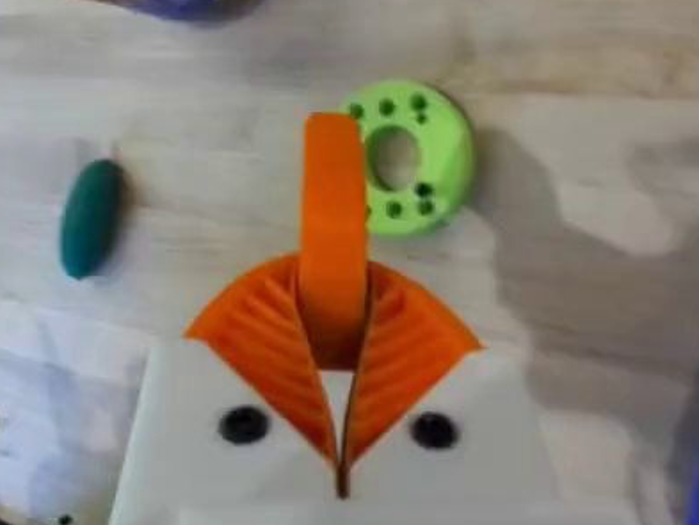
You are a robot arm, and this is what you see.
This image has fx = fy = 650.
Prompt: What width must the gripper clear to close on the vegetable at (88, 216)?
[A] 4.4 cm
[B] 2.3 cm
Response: A

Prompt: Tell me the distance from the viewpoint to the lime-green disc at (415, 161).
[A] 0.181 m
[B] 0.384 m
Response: B

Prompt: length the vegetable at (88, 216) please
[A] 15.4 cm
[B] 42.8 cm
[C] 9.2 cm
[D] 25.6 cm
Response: C

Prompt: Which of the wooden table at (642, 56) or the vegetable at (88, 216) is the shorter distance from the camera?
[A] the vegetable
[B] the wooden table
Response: B

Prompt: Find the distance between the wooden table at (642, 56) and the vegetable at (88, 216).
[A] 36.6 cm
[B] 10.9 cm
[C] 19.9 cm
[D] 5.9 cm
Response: A

